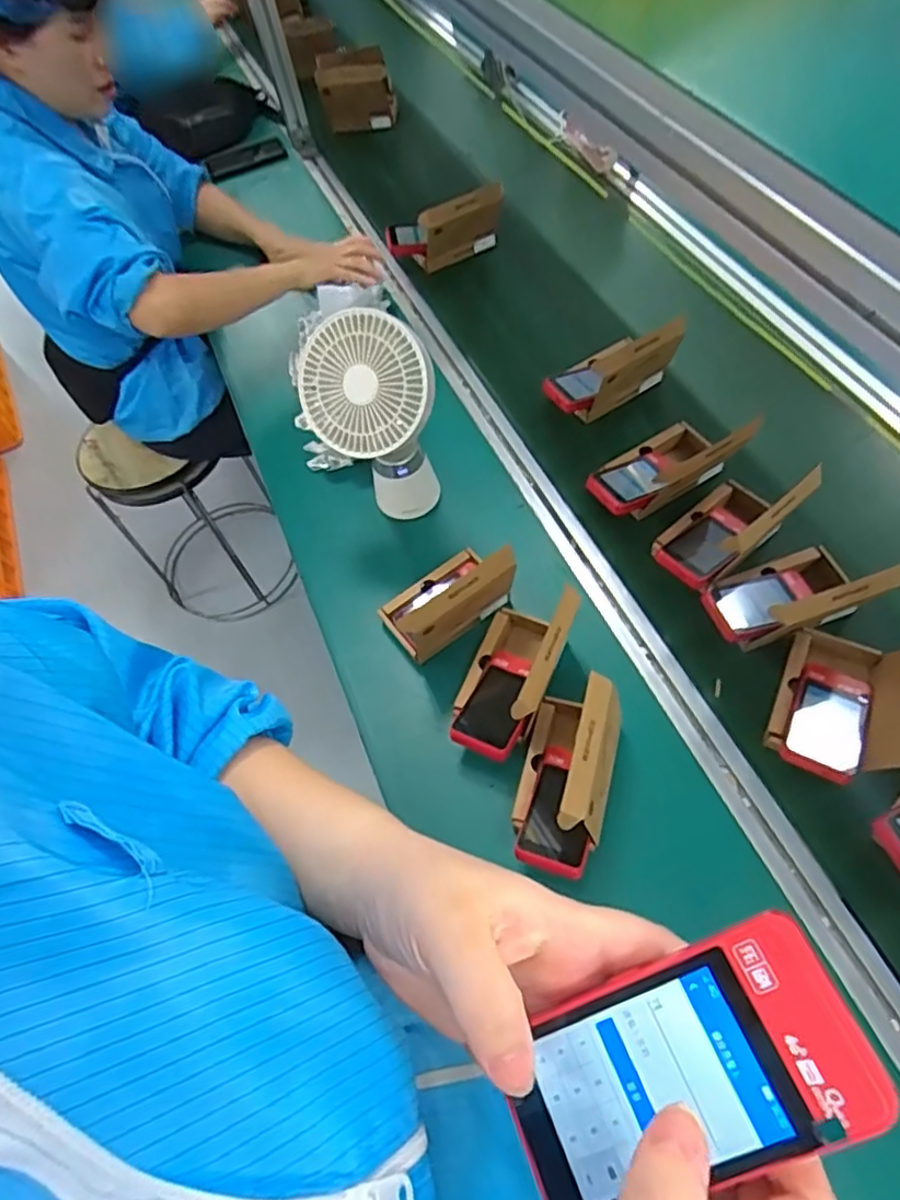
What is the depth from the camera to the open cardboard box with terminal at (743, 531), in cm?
77.0
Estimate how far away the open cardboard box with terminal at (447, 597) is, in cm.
75.3
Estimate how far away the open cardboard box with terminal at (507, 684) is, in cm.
69.7
